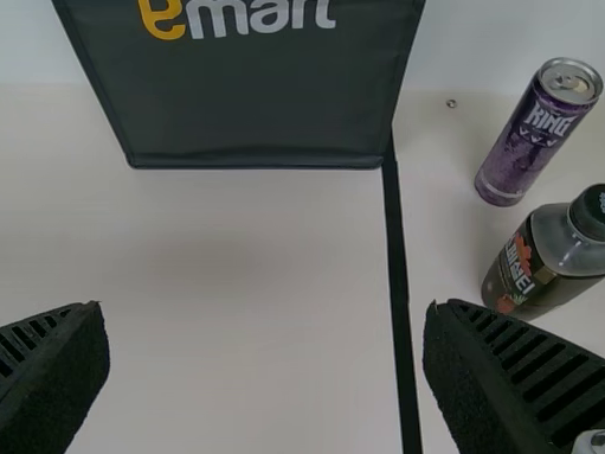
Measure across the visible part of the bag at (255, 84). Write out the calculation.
Physical size ≈ 28.5 cm
Opposite edges: (91, 84), (400, 84)
Size in pixels = 400 − 91 = 309 px
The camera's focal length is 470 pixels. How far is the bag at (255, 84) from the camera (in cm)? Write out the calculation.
Depth = focal length × physical size / size in pixels = 470 × 28.5 / 309 = 43.3 cm
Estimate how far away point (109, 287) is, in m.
0.47
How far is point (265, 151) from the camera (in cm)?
51.1
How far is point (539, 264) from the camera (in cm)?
36.7
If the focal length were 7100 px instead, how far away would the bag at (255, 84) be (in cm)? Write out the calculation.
Depth = focal length × physical size / size in pixels = 7100 × 28.5 / 309 = 654.9 cm
